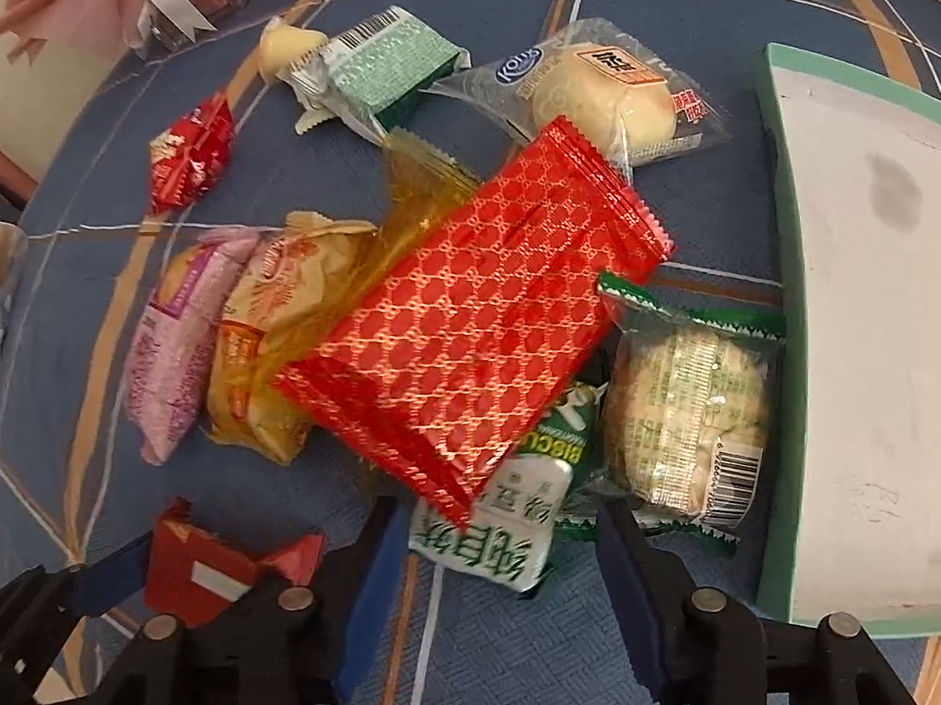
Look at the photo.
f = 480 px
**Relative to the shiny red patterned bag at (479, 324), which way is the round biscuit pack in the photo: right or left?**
Right.

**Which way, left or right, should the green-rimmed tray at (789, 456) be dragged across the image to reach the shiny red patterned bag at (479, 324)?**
Left.

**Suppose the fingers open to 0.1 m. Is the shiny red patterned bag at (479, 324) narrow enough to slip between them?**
Yes.

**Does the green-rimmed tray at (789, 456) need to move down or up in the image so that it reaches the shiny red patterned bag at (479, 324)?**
Up.

